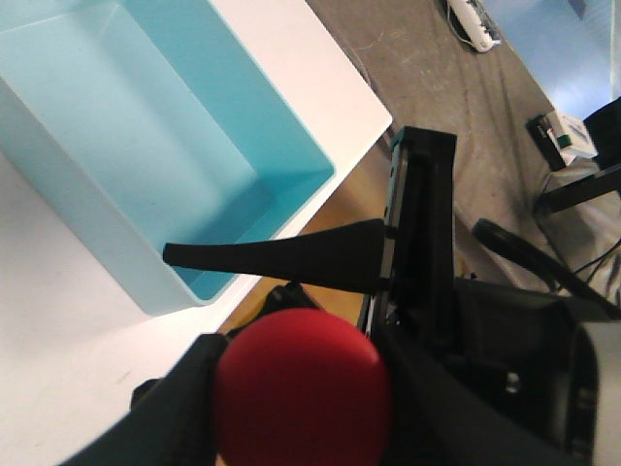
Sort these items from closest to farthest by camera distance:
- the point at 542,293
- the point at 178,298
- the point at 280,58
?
1. the point at 542,293
2. the point at 178,298
3. the point at 280,58

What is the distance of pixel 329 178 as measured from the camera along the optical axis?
0.50 metres

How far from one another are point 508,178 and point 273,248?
0.96m

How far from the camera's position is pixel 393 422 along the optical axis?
0.315 feet

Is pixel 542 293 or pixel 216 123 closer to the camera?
pixel 542 293

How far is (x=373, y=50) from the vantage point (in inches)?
33.14

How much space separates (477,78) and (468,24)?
0.423 ft

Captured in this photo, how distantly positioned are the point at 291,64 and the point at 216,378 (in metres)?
0.64

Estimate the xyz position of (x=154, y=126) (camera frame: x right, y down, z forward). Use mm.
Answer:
(-165, -92, 508)

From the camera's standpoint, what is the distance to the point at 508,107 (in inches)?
45.07

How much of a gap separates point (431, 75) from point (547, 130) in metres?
0.38

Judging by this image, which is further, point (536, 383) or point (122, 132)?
point (122, 132)

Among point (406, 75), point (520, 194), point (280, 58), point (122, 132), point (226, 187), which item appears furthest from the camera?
point (520, 194)

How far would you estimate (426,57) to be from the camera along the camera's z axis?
96.0 cm

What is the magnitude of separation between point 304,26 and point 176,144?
33.2 cm

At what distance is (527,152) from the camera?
1.12m

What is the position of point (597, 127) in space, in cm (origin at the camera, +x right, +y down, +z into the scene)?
(80.8, -24.2, 136.4)

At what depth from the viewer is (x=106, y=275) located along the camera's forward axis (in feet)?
1.41

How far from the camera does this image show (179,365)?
3.86 inches

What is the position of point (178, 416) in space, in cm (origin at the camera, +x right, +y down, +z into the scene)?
(-2.1, 3.3, 7.8)

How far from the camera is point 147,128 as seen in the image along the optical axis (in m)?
0.50

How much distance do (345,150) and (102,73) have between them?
344 mm
